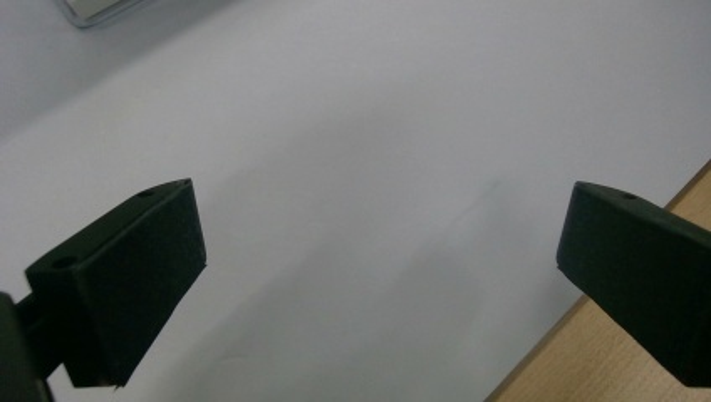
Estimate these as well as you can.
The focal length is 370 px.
Question: Given the spot at pixel <443, 253> and the spot at pixel <245, 113>, return the one closer to the camera.
Answer: The spot at pixel <443, 253>.

Question: Given the spot at pixel <592, 168> and the spot at pixel <582, 300>, return the one closer to the camera.
Answer: The spot at pixel <582, 300>.

Question: Given the spot at pixel <148, 216> and the spot at pixel <317, 92>, return the one closer to the camera.
Answer: The spot at pixel <148, 216>.

Question: What distance is the spot at pixel <683, 67> from the camera at?
Answer: 154 millimeters.

